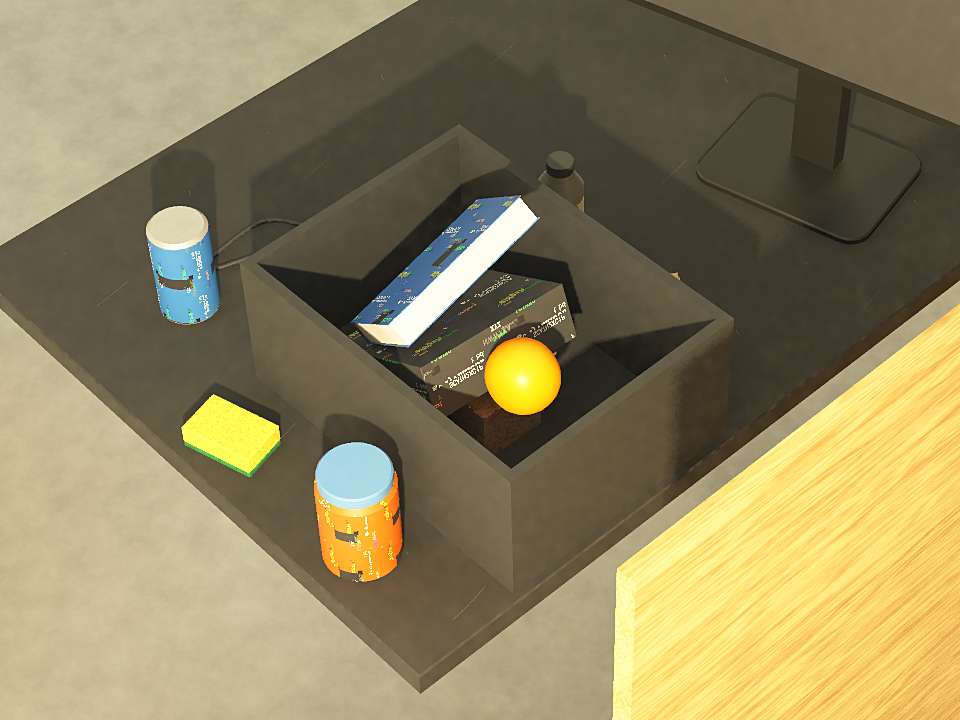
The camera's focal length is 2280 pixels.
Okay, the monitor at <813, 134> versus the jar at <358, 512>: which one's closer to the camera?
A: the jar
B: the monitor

A: the jar

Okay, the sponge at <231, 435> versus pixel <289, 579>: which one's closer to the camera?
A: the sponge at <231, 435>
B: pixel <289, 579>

A: the sponge at <231, 435>

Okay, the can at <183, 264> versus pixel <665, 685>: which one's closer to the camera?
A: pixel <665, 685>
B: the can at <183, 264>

A: pixel <665, 685>

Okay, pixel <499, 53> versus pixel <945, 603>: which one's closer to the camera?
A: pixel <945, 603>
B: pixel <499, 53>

A: pixel <945, 603>

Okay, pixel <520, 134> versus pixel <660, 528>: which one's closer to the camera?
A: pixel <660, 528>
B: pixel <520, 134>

B: pixel <520, 134>

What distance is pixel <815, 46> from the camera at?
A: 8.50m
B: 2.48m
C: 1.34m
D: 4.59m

B: 2.48m

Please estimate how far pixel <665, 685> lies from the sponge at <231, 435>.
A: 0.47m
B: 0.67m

B: 0.67m

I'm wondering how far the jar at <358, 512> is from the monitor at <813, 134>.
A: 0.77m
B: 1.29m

A: 0.77m

